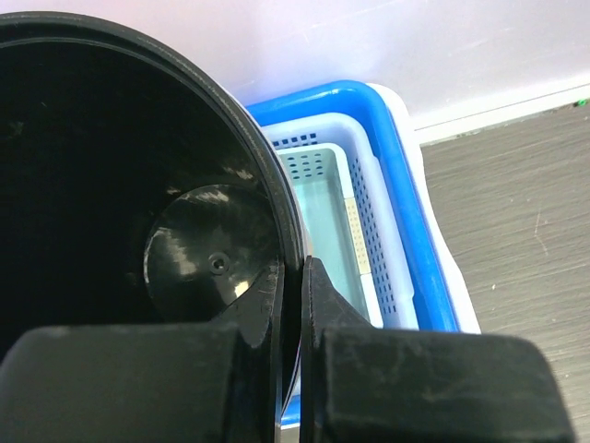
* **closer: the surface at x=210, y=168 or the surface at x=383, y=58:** The surface at x=210, y=168
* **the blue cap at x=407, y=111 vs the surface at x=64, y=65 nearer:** Not in this picture
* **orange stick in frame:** No
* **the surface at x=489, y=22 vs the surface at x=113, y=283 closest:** The surface at x=113, y=283
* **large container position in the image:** x=112, y=166
